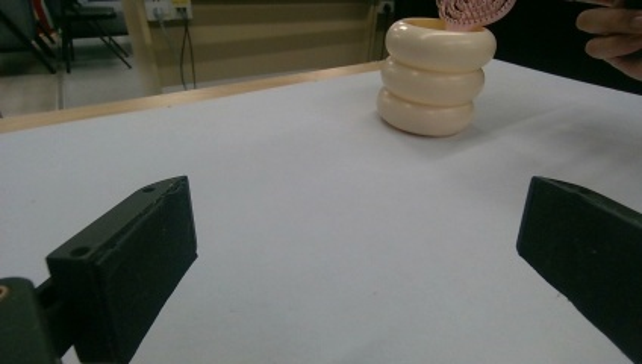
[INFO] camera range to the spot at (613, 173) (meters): 0.295
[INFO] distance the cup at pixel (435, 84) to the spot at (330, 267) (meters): 0.206
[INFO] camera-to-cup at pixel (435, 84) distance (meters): 0.303
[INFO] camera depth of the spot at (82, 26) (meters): 2.605
